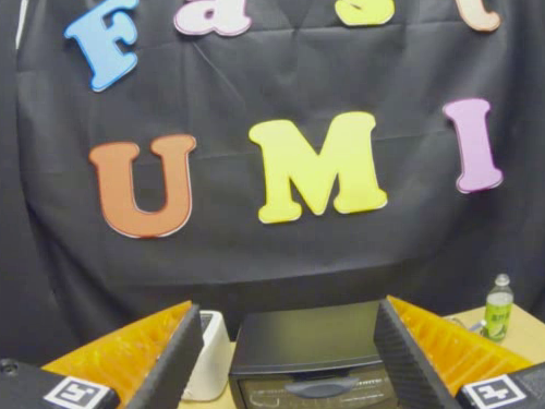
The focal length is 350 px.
Question: Could you check if the dark toaster oven at pixel (311, 367) is closer to the camera than 81 cm?
a) No
b) Yes
Answer: b

Question: Q: distance between the green label at pixel (498, 309) and the dark toaster oven at pixel (311, 367)?
a) 24 cm
b) 44 cm
Answer: b

Question: Between point (293, 44) and the white cup-like container at pixel (209, 356), which is further from where the shot was taken?
a) point (293, 44)
b) the white cup-like container at pixel (209, 356)
Answer: a

Question: how far the white cup-like container at pixel (209, 356) from point (123, 386)
a) 127 cm
b) 61 cm
c) 29 cm
Answer: b

Question: What's the range from the camera to the green label at pixel (498, 309)?
a) 31 cm
b) 244 cm
c) 61 cm
d) 122 cm
Answer: c

